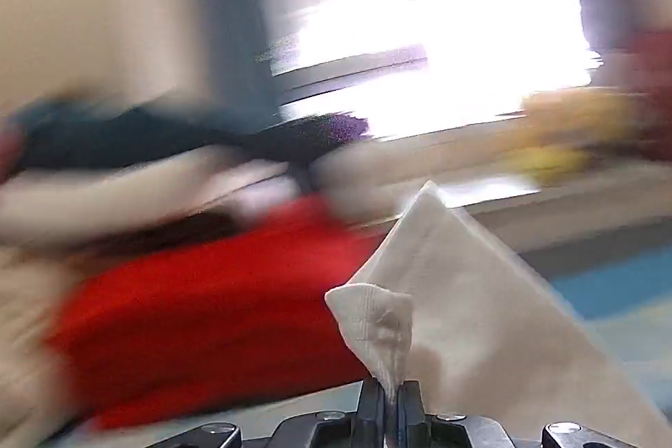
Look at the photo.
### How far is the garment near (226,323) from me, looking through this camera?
About 27.5 in.

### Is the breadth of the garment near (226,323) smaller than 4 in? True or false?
false

